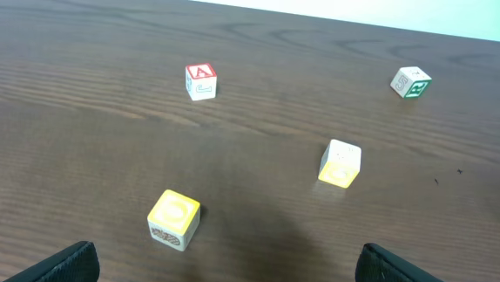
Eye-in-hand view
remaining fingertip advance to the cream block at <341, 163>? Approximately 15.9 centimetres.
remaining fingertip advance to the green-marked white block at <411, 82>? Approximately 30.3 centimetres.
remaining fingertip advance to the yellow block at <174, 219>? Approximately 9.3 centimetres.
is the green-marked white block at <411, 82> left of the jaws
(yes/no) No.
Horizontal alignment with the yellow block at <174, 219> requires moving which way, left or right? Left.
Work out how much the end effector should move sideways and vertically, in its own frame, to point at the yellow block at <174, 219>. Left by 3.6 centimetres, then down by 5.7 centimetres.
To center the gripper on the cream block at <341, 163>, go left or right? Right.
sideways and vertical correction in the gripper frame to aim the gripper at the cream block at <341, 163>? Right by 10.7 centimetres, then down by 4.6 centimetres.
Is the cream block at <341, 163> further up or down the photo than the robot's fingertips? Up.
